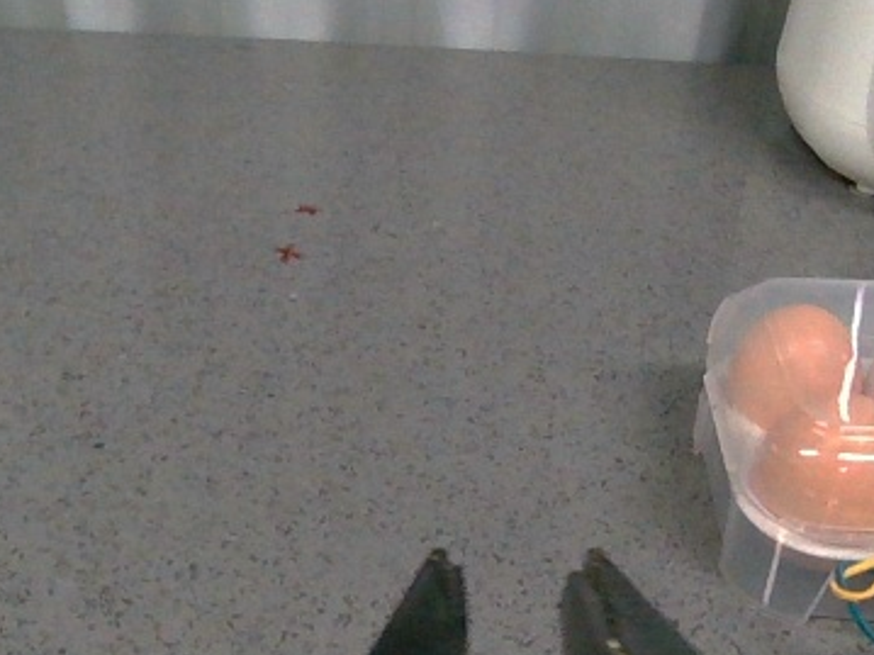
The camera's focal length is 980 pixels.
Is the egg at column 792, row 364 closer to the image's right edge than to its left edge? Answer: Yes.
On a centred gripper, which side is a bumper pad against the egg at column 792, row 364 least needed, left or right? Answer: Left.
